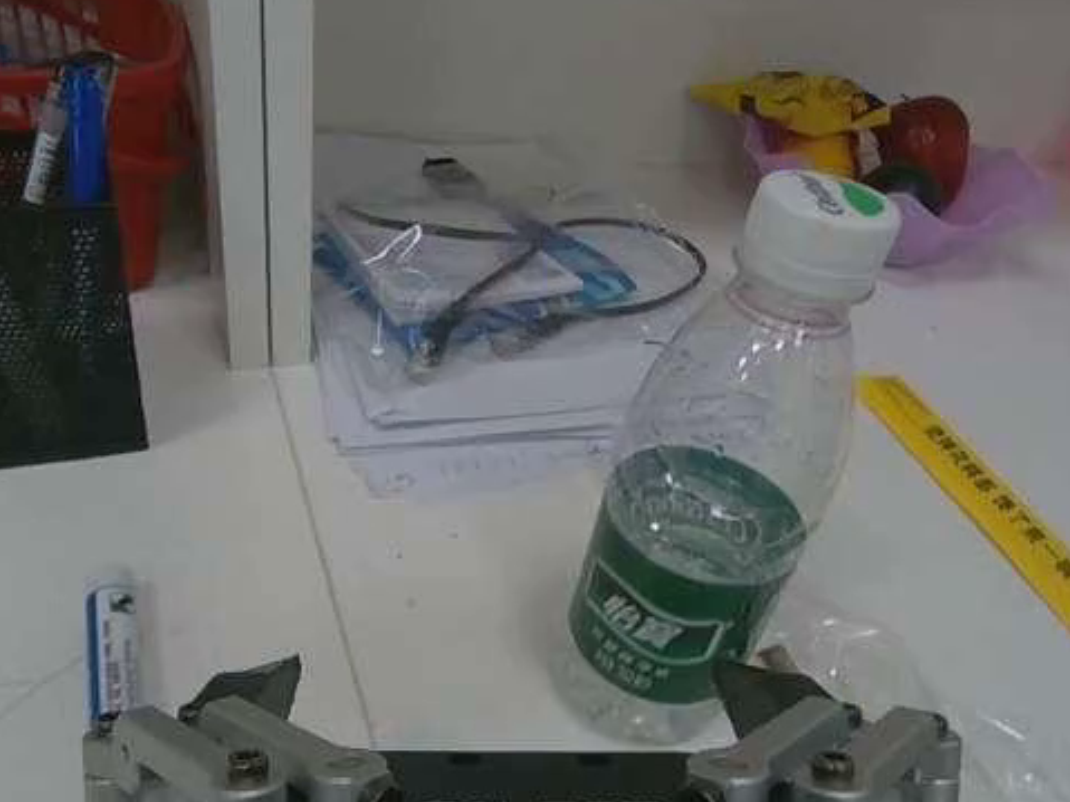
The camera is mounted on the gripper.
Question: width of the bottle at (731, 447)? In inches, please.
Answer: 2.3

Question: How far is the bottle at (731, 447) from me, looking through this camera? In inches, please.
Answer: 8.9

